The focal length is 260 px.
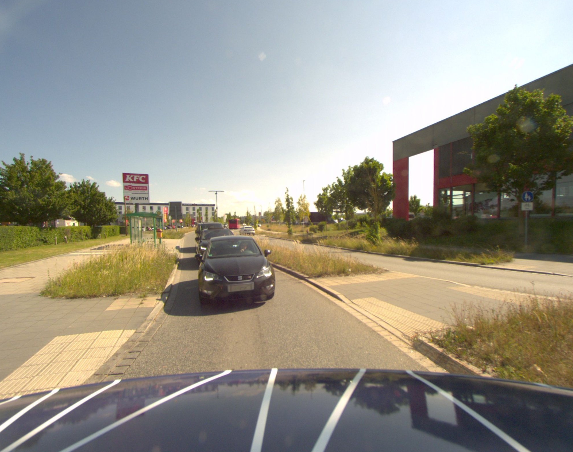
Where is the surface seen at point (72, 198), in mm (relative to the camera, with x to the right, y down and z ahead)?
(-16972, -2129, 20046)

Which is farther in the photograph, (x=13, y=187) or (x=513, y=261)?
(x=13, y=187)

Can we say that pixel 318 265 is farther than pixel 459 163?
No

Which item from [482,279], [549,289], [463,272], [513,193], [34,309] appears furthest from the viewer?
[513,193]

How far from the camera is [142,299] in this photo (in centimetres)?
612

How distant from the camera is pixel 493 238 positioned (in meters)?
17.7

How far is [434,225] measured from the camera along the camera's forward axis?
2084cm

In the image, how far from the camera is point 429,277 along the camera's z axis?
8775 millimetres

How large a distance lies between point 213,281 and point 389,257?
1193cm

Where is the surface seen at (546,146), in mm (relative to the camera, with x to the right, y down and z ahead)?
(13681, -4128, 14710)

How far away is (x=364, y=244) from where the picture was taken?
19.8 meters

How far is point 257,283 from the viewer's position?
5.38 m

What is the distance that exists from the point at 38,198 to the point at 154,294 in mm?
18541

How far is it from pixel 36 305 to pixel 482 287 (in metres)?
10.9

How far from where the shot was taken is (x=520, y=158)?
53.4ft

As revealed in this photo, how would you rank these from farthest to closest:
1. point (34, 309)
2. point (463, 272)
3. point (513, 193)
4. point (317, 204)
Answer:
1. point (317, 204)
2. point (513, 193)
3. point (463, 272)
4. point (34, 309)

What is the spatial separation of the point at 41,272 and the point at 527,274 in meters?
17.3

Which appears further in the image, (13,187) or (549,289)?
(13,187)

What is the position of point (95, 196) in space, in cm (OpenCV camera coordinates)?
(-2046, -316, 2719)

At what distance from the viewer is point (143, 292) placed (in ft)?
21.8

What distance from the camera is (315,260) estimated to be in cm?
1010

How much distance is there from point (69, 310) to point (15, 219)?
18145 mm

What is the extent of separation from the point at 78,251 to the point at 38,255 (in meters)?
2.15
